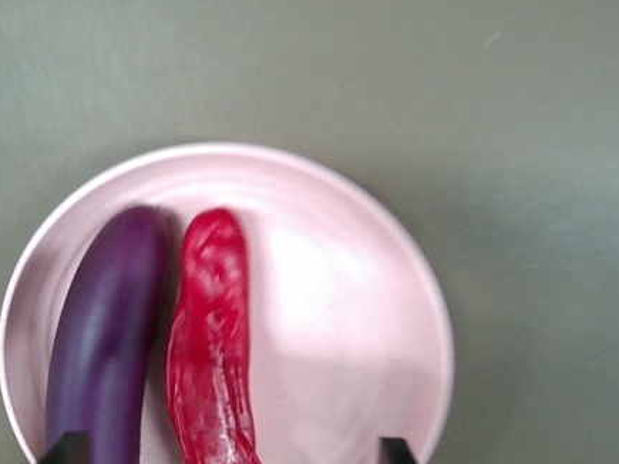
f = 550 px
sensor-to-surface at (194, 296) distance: 22.5 centimeters
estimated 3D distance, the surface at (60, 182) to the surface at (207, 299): 9.0 centimeters
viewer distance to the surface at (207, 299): 22.5 centimeters
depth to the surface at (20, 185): 24.5 centimeters
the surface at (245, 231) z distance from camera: 24.7 centimeters
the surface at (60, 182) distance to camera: 24.6 centimeters
